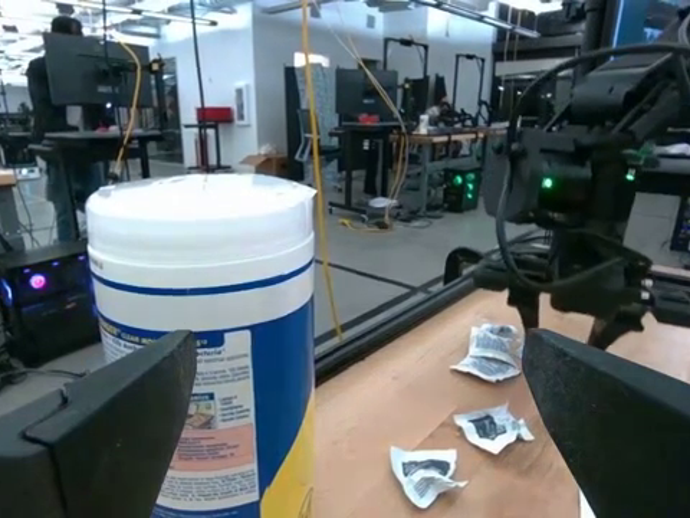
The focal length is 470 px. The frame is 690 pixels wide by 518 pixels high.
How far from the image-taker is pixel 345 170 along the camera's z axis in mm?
4784

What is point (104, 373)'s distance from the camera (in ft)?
0.256

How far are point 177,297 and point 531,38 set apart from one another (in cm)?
636.4

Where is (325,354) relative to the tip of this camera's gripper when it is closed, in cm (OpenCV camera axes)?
(-2.2, 7.3, 34.5)

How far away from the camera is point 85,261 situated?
206.2cm

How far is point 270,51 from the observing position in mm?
5835

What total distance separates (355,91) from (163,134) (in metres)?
2.240

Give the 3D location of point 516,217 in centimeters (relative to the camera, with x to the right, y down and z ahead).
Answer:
(13.9, -3.3, 38.8)

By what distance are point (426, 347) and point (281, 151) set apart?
19.418 feet

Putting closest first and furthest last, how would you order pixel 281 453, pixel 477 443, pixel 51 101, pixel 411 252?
pixel 281 453, pixel 477 443, pixel 51 101, pixel 411 252

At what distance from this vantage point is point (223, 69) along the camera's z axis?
5.756m

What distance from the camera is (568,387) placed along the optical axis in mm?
93

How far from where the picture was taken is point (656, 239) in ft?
12.388

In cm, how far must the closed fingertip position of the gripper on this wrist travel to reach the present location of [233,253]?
8.4

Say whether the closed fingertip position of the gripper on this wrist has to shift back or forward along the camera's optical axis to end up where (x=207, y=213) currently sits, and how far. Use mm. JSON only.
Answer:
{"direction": "forward", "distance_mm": 66}

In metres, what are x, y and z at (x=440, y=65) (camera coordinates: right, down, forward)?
(1.132, -2.309, 5.652)

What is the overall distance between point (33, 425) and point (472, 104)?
20.447ft

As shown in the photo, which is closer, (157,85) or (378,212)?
(157,85)

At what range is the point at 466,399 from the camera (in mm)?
421

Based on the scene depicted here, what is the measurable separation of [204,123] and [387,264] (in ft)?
11.363

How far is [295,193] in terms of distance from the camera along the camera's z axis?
0.208 meters

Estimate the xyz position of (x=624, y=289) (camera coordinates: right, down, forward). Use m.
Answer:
(0.213, 0.024, 0.368)

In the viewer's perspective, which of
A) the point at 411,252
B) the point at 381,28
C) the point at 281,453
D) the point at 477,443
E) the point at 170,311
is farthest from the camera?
the point at 381,28

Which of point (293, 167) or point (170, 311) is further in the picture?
point (293, 167)

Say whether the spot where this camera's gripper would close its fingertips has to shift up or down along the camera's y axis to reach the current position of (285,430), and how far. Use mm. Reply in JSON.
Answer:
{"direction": "down", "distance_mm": 61}

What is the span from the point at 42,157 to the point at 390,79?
3327 mm

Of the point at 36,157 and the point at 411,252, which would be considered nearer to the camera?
the point at 36,157
